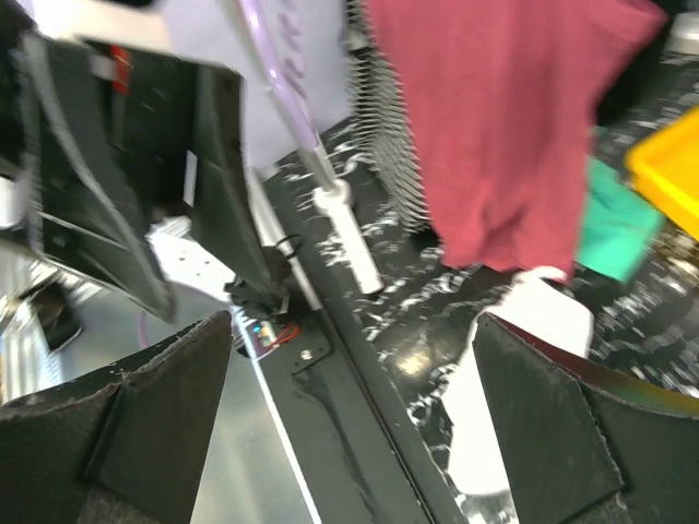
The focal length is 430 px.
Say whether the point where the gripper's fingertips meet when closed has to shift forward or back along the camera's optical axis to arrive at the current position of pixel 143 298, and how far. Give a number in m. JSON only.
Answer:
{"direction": "forward", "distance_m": 0.036}

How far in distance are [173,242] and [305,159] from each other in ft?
0.70

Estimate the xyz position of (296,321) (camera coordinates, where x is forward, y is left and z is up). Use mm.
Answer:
(638, 85, -82)

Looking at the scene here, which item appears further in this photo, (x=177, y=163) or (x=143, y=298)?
(x=177, y=163)

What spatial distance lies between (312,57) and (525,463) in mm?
714

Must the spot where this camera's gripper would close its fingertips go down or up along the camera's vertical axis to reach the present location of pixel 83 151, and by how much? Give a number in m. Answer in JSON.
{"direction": "up", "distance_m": 0.066}

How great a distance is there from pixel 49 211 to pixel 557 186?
46.0cm

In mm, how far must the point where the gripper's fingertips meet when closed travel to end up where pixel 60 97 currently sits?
143

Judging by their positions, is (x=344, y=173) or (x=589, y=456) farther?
(x=344, y=173)

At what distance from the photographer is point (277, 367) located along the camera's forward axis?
24.43 inches

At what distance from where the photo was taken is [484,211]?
54.0 centimetres

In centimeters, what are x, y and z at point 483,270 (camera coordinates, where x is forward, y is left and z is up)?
(59.2, -17.9, -0.5)

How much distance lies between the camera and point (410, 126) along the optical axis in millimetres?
535

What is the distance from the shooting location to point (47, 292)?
32.55 inches

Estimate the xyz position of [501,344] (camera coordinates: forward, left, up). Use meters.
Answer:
(0.119, -0.041, -0.022)

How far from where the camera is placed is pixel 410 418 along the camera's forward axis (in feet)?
1.78

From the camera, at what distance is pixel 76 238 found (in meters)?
0.20

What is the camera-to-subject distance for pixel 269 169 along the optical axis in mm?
800

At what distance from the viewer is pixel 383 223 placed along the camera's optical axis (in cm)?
67.0

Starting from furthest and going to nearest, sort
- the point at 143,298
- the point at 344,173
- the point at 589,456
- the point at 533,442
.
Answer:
the point at 344,173 → the point at 143,298 → the point at 533,442 → the point at 589,456

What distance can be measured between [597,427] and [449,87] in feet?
1.52

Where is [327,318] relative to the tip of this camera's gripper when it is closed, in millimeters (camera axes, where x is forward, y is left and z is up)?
(484, 38, -57)

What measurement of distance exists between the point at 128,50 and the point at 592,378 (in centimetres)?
22.3

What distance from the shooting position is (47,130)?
0.17 metres

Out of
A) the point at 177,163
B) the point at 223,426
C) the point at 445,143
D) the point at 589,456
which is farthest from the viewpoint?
the point at 223,426

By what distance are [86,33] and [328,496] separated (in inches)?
20.65
